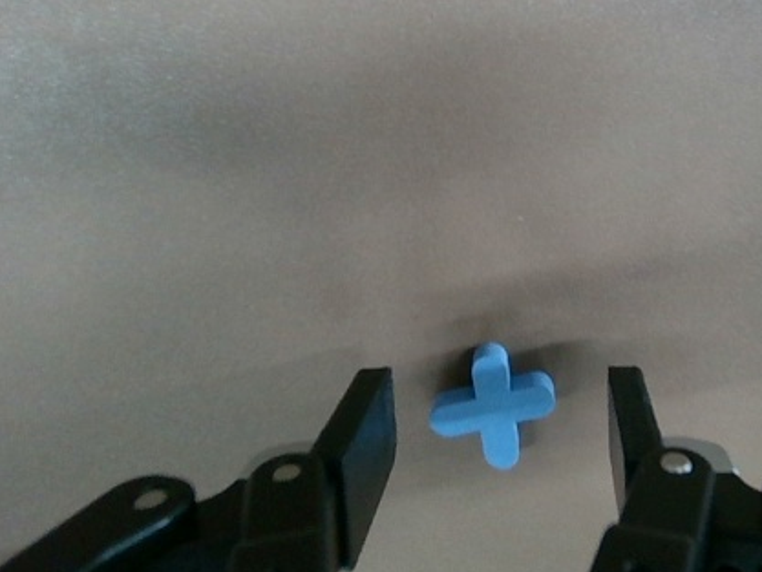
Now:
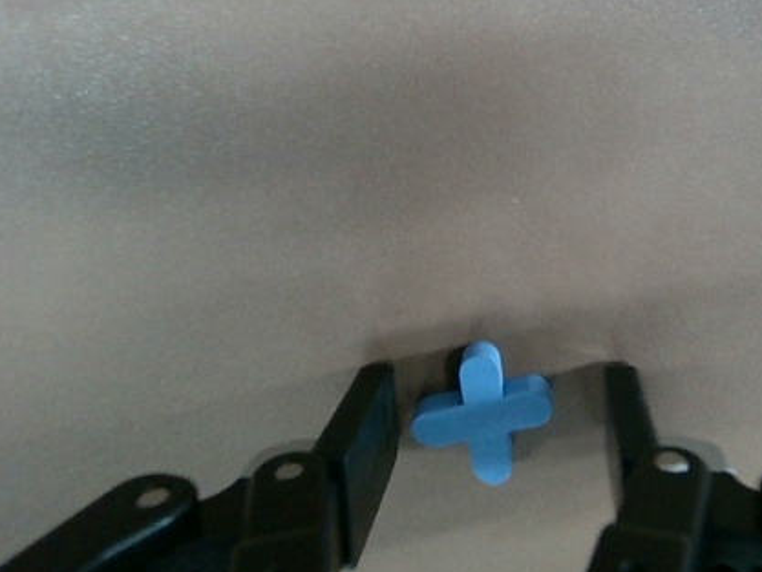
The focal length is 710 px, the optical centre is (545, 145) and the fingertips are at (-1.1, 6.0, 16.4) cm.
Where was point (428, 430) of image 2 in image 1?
[442, 421]
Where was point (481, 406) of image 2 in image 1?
[491, 400]
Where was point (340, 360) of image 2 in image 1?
[344, 338]
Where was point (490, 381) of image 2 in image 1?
[499, 377]
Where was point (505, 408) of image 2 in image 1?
[513, 401]
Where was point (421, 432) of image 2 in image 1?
[435, 423]
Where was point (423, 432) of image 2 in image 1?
[437, 423]
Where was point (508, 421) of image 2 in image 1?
[516, 412]
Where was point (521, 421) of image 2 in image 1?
[528, 412]
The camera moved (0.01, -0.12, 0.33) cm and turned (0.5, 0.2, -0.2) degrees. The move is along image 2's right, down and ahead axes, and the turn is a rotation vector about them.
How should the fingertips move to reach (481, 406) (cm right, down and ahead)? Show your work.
Same point in image 1: (491, 400)
Lens distortion: small
Without the rotation = (491, 400) rotated by (-0.5, -0.2, 0.2) degrees = (487, 407)
Parallax in x = 487 − 481 = 6 px, too small to triangulate
Depth ≈ 14.9 cm
Right of the camera = (x − centre x) × depth / focal length = (481 − 545) × 14.9 / 710 = -1.3 cm
Down from the camera = (y − centre y) × depth / focal length = (406 − 145) × 14.9 / 710 = 5.5 cm
From the fingertips = (right, down, depth) − fingertips = (-1.3, 5.5, 14.9) − (-1.1, 6.0, 16.4) = (-0.2, -0.5, -1.5) cm
Between the fingers? yes
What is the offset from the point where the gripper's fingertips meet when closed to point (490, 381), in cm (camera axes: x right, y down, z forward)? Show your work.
Same point in image 1: (499, 377)
Lens distortion: small
Without the rotation = (499, 377) rotated by (-0.5, -0.2, 0.2) degrees = (496, 384)
Parallax in x = 496 − 490 = 6 px, too small to triangulate
Depth ≈ 14.8 cm
Right of the camera = (x − centre x) × depth / focal length = (490 − 545) × 14.8 / 710 = -1.1 cm
Down from the camera = (y − centre y) × depth / focal length = (381 − 145) × 14.8 / 710 = 4.9 cm
From the fingertips = (right, down, depth) − fingertips = (-1.1, 4.9, 14.8) − (-1.1, 6.0, 16.4) = (0.0, -1.1, -1.6) cm
Between the fingers? maybe
